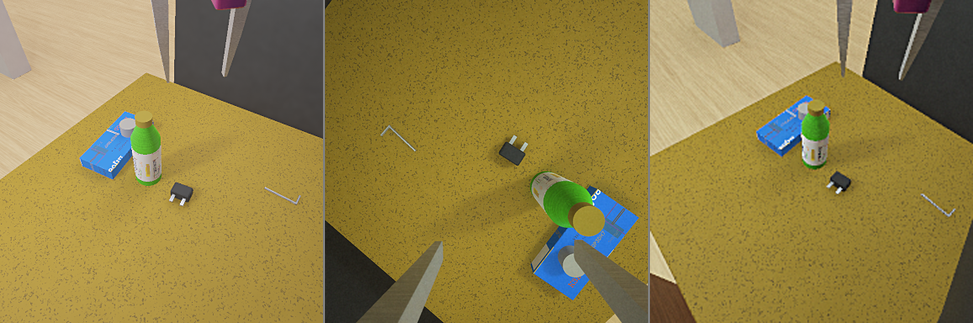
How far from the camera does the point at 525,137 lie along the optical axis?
0.34 m

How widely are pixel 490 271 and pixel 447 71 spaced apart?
1.201 ft

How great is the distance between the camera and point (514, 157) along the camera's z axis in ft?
1.06

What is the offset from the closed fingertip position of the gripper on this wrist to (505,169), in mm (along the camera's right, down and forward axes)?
(20, -39, 227)

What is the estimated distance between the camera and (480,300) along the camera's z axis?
14.57 inches

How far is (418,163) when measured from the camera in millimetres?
354

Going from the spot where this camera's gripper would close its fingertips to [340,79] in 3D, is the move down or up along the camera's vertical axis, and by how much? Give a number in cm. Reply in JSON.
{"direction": "up", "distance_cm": 19.8}

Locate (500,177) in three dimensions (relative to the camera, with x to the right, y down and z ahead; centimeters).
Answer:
(2.4, 2.8, 35.0)

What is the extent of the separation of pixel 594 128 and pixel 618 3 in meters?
0.20

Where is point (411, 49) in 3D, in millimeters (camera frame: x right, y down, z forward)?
(-129, -191, 339)

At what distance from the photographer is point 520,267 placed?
0.36 metres

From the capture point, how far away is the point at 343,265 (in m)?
0.51

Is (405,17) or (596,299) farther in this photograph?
(596,299)

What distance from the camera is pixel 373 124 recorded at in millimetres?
352

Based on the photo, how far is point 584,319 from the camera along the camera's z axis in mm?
365

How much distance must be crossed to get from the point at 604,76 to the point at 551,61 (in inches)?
3.62

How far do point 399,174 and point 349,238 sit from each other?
157 millimetres

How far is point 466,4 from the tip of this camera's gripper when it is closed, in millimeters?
381

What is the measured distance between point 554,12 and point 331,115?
0.42m

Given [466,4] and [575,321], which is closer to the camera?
[466,4]

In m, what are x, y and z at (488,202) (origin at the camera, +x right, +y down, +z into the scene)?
(0.003, 0.073, 0.354)

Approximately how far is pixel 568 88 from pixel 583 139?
0.09 metres

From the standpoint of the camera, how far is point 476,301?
14.59 inches

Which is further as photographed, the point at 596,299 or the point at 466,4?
the point at 596,299

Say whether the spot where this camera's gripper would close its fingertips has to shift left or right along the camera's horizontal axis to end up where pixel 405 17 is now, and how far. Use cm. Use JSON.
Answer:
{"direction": "left", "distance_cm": 14.9}
